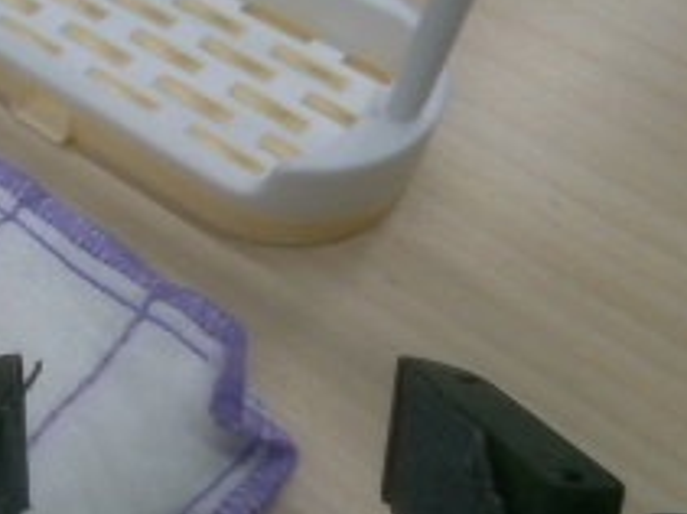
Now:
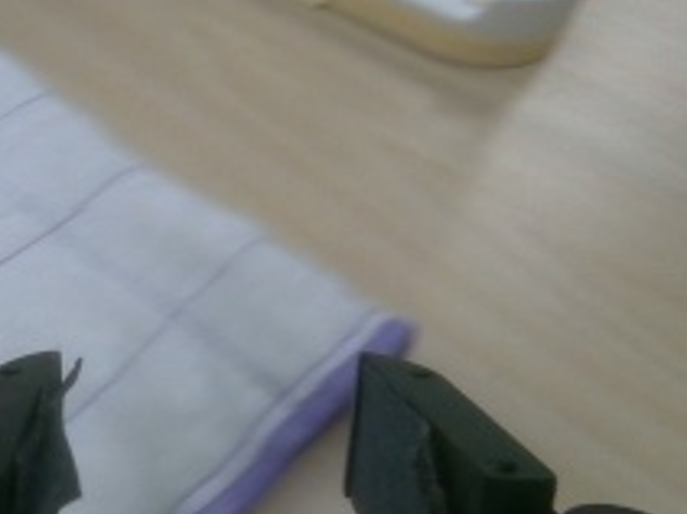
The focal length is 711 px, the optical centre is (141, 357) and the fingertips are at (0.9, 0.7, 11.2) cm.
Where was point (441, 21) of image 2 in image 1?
[216, 189]
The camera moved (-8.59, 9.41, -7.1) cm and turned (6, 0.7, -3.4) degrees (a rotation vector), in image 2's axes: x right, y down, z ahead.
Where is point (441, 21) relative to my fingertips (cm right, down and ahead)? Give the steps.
Same point in image 1: (216, 189)
Lens distortion: small
With the camera's turn undone = (216, 189) rotated by (-6, -0.7, 3.4) degrees = (213, 270)
Shift in y = 270 - 21 = 249 px
Pixels from centre = 270 - 357 = -87 px
Depth = (focal length * move down - pixels from centre * move ahead) / shift = (711 * 9.41 - (-87) * (-7.1)) / 249 = (6690.51 - 617.7) / 249 = 6072.81 / 249 = 24.4 cm
Right of the camera ≈ 10.4 cm
Down from the camera ≈ -11.7 cm
Offset = (right, down, depth) - fingertips = (10.4, -11.7, 24.4) - (0.9, 0.7, 11.2) = (9.5, -12.4, 13.2) cm
Between the fingers? no
